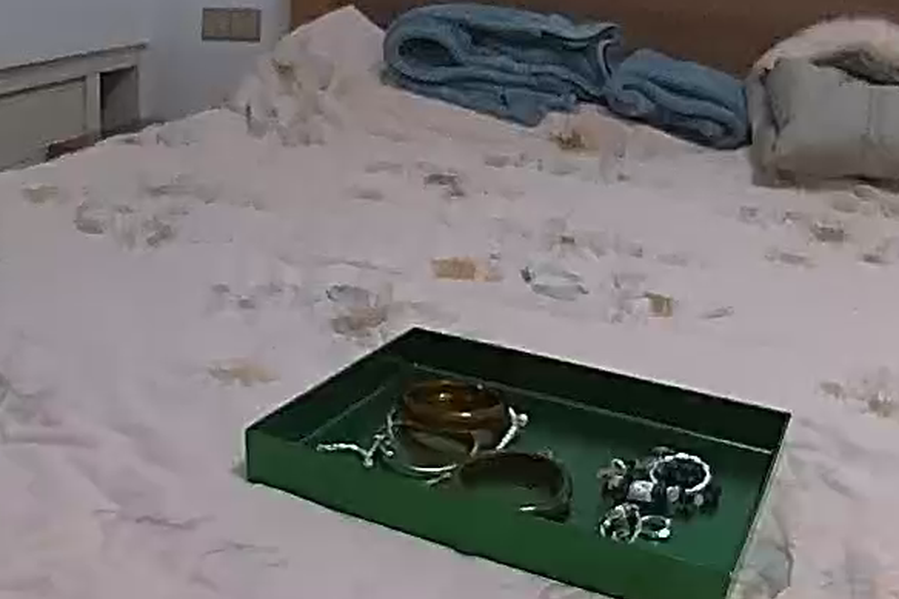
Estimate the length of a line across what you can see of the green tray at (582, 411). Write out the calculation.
Actual size: about 30.8 cm
Opposite edges: (308, 392), (755, 521)
Size in pixels = sqrt((755 - 308)^2 + (521 - 392)^2) = 465 px
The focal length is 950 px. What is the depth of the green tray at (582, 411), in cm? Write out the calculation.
Distance = focal length * actual size / size in pixels = 950 * 30.8 / 465 = 62.9 cm
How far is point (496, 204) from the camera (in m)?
1.25
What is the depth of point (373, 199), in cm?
124.8
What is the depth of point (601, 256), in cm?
106.1
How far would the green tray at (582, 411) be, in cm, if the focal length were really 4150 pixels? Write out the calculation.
Distance = focal length * actual size / size in pixels = 4150 * 30.8 / 465 = 274.9 cm
